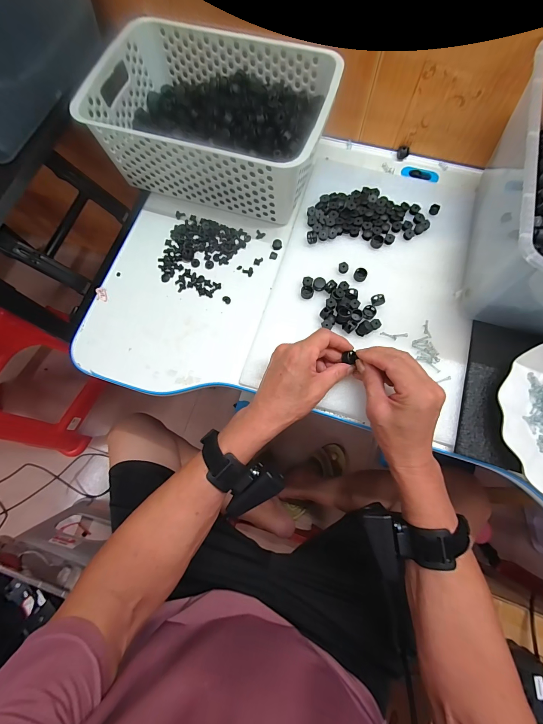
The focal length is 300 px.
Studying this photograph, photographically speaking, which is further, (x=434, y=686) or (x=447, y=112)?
(x=447, y=112)

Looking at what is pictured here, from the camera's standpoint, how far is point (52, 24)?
0.363 m

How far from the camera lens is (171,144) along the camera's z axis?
1.218ft

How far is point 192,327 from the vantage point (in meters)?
0.414

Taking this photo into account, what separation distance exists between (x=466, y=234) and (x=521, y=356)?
0.618 ft

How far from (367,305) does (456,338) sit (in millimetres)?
121

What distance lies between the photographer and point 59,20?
0.369m

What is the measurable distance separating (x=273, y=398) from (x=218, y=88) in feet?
1.505

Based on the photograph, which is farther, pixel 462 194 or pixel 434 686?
pixel 462 194

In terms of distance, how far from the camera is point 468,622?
0.892 feet

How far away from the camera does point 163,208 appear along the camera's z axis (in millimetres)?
468

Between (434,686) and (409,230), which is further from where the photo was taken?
(409,230)

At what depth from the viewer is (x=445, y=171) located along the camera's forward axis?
47.6 centimetres

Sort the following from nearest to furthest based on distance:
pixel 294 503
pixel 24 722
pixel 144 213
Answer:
1. pixel 24 722
2. pixel 144 213
3. pixel 294 503

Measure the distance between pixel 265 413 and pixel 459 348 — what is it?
266mm

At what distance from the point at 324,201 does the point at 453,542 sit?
448 mm

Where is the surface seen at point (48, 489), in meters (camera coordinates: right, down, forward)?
(-0.693, 0.397, 0.938)

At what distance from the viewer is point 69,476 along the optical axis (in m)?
0.982

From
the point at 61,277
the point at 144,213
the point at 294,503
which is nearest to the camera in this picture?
the point at 144,213

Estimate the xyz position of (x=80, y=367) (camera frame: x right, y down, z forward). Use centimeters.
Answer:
(-25.5, 0.7, 40.2)

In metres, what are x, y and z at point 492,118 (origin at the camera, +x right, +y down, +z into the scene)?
(0.304, -0.335, 0.414)

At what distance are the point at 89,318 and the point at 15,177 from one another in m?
0.184

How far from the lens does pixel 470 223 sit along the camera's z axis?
0.429 m
